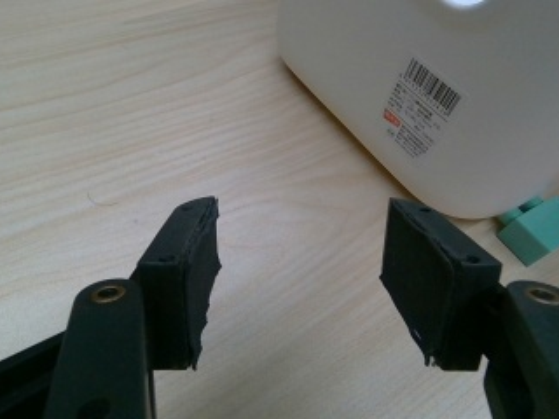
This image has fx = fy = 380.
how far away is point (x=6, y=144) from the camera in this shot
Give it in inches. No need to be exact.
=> 7 inches
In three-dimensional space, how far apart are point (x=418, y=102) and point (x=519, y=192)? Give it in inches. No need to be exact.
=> 2 inches
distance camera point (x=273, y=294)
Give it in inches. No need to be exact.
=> 6 inches
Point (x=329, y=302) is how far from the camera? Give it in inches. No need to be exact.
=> 6 inches
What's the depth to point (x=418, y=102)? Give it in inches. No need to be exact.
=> 6 inches
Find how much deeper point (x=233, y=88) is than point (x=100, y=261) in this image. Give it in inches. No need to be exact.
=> 3 inches
